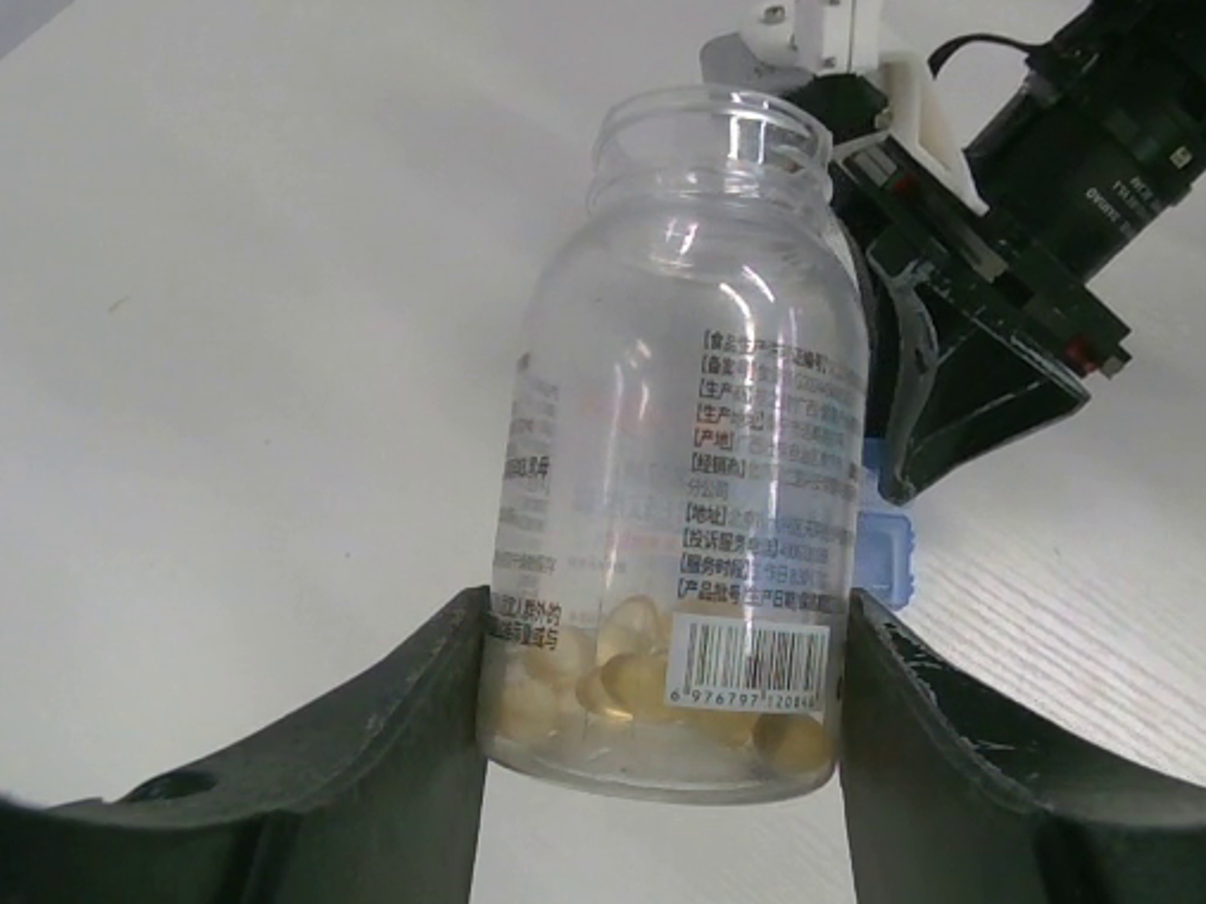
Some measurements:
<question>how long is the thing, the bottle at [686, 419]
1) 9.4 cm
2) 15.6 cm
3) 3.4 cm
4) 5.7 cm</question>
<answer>1</answer>
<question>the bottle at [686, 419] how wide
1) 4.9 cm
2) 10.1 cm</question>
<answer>1</answer>
